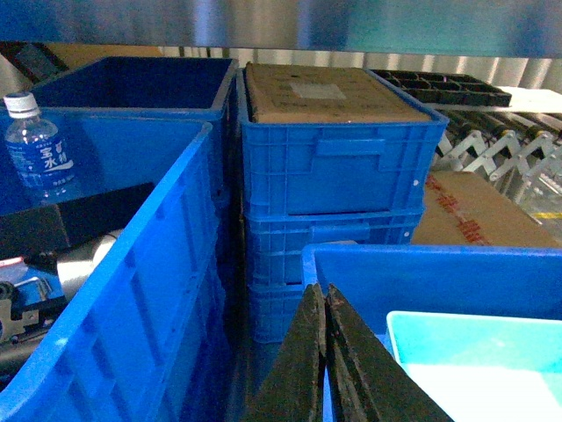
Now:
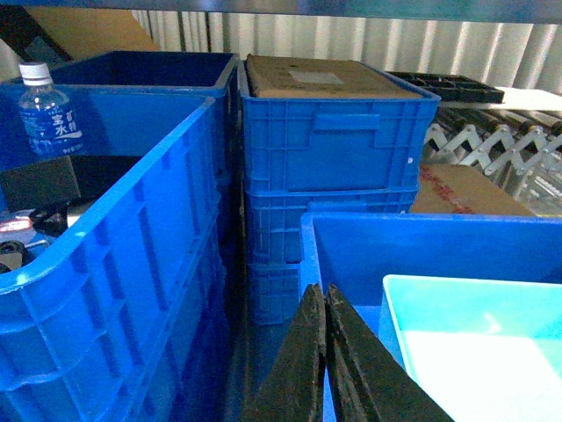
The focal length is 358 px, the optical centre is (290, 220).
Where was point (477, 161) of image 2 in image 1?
[482, 166]
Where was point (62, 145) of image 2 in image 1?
[52, 178]
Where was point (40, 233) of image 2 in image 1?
[32, 268]
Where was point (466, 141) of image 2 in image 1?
[472, 146]
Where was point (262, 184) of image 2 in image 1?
[262, 208]
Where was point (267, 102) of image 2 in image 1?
[267, 128]
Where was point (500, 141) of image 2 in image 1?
[506, 146]
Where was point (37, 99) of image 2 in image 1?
[24, 131]
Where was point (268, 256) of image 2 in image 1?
[268, 278]
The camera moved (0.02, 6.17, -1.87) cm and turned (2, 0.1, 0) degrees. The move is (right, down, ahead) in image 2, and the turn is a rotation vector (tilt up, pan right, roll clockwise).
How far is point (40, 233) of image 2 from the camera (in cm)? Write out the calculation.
Same point in image 1: (32, 268)
Lens distortion: small
Without the rotation = (32, 268) rotated by (-2, -0.1, 0) degrees = (30, 281)
Disparity in y = 281 - 233 = 48 px
Pixels from centre = 281 - 220 = 61 px
Depth = (focal length * move down - pixels from centre * move ahead) / disparity = (358 * 6.17 - 61 * (-1.87)) / 48 = (2208.86 - (-114.07)) / 48 = 2322.93 / 48 = 48.4 cm
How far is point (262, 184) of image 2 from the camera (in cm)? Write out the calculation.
Same point in image 1: (262, 208)
Lens distortion: small
Without the rotation = (262, 208) rotated by (-2, -0.1, 0) degrees = (261, 221)
Disparity in y = 221 - 184 = 37 px
Pixels from centre = 221 - 220 = 1 px
Depth = (focal length * move down - pixels from centre * move ahead) / disparity = (358 * 6.17 - 1 * (-1.87)) / 37 = (2208.86 - (-1.87)) / 37 = 2210.73 / 37 = 59.7 cm
